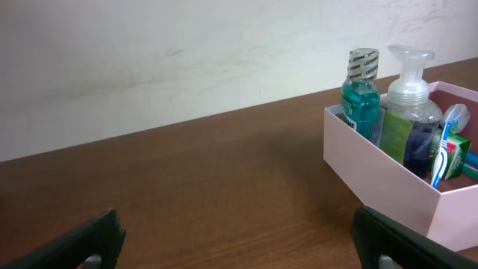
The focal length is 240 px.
Along the gripper's pointing direction, the green soap packet at (397,126) lies ahead of the fingertips by 207 mm.
Looking down the gripper's axis, the fingertips are behind the container at (437,212) by 79 mm.
To line the gripper up with the green soap packet at (397,126), it needs to move 199 mm to the right.
